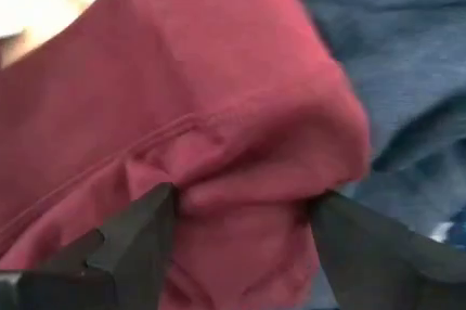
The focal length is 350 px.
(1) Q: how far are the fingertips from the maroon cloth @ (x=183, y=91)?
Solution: 38 mm
